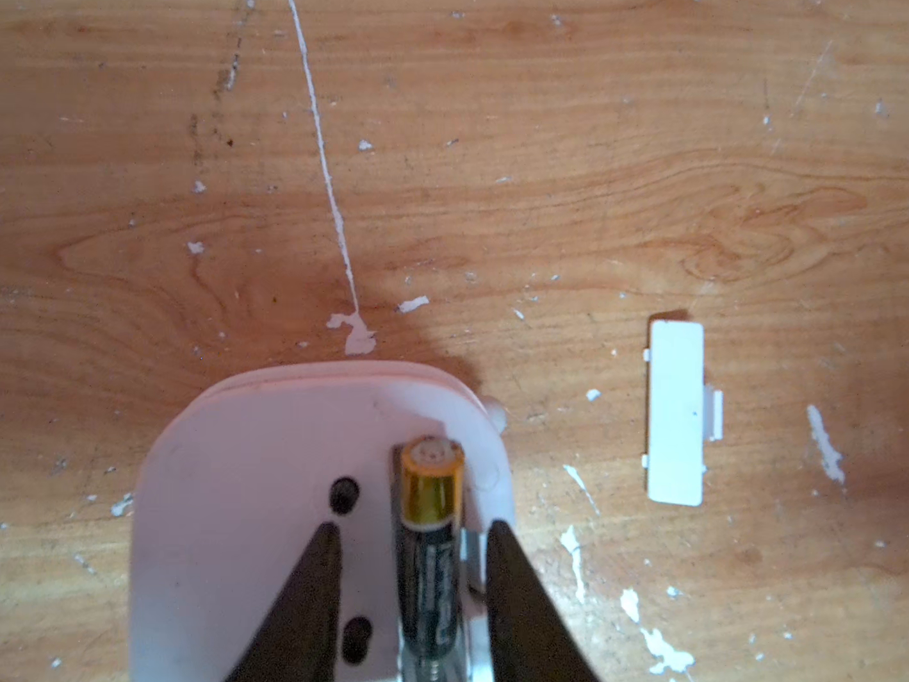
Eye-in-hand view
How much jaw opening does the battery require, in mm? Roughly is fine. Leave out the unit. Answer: 12
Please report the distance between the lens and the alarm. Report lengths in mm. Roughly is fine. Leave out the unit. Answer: 95
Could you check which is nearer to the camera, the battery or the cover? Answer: battery
